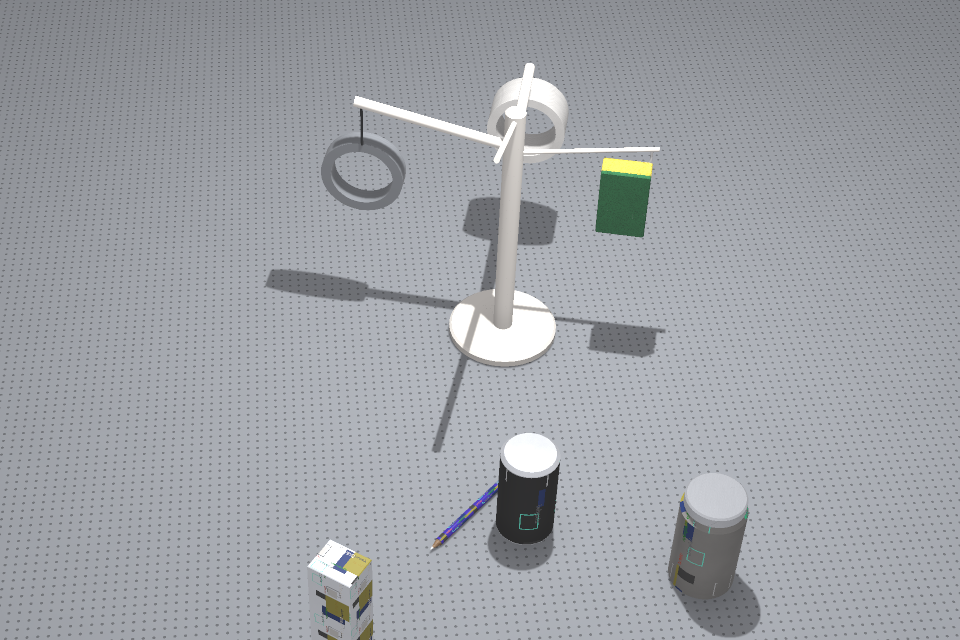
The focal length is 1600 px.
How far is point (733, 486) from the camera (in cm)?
169.9
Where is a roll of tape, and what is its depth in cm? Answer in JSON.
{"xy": [537, 99], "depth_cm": 197.6}
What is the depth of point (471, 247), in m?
2.184
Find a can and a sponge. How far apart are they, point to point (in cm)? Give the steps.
Can: pixel (527, 488), depth ≈ 173.5 cm
Sponge: pixel (623, 197), depth ≈ 185.2 cm
Difference in the image plane ≈ 34.4 cm
Depth difference = 185.2 - 173.5 = 11.7 cm
Distance = √(difference in the image plane² + depth difference²) = √(34.4² + 11.7²) = 36.3 cm
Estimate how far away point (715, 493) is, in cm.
169.1
